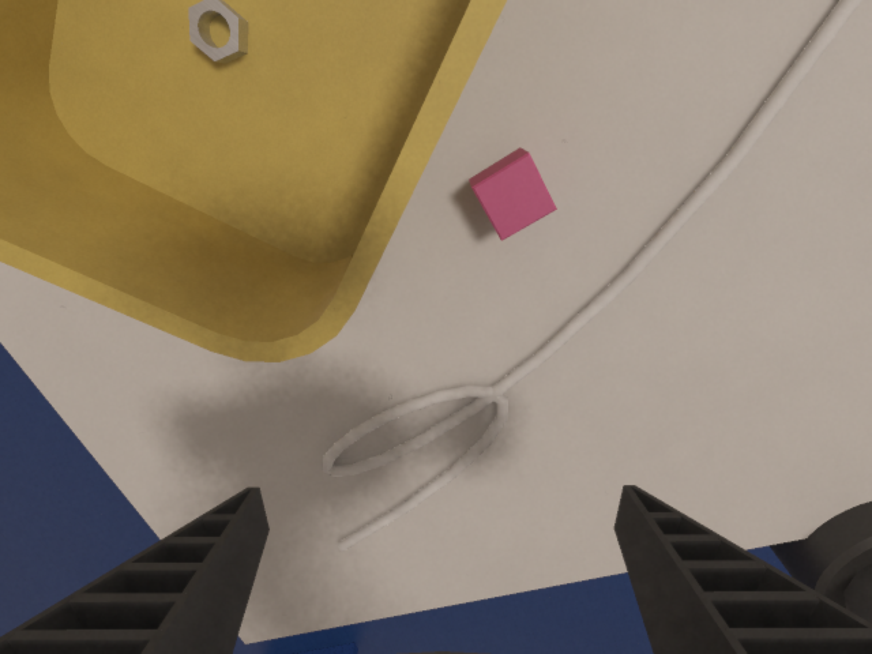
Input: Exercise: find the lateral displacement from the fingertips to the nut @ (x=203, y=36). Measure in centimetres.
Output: left by 8.0 centimetres
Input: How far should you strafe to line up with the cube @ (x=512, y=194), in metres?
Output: right by 0.025 metres
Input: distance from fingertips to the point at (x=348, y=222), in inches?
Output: about 4.6 inches
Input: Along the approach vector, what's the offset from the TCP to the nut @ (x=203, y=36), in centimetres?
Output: about 9.0 centimetres
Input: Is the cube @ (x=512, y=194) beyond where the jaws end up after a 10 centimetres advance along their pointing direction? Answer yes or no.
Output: no
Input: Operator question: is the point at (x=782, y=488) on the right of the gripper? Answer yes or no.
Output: yes
